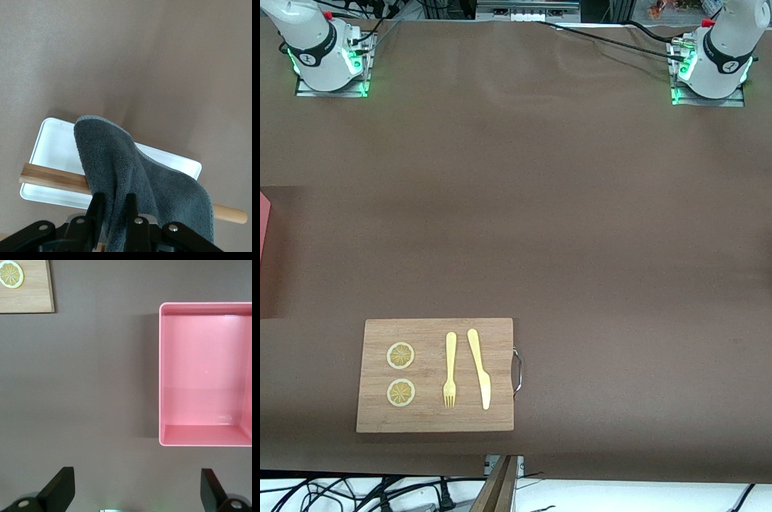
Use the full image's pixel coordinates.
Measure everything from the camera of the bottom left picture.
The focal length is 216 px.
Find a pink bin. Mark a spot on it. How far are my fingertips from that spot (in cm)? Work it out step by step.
Where the fingertips would meet: pixel (140, 472), depth ≈ 16.4 cm
Pink bin: pixel (214, 374), depth ≈ 56.4 cm
Forward = object depth − fingertip depth = 56.4 − 16.4 = 40.0 cm
Right of the fingertips ≈ 16.8 cm
Down from the fingertips ≈ -11.1 cm
Distance = √(forward² + right² + down²) = √(40.0² + 16.8² + (-11.1)²) = 44.8 cm
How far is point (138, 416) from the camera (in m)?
0.604
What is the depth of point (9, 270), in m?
0.503
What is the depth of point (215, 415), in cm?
59.5
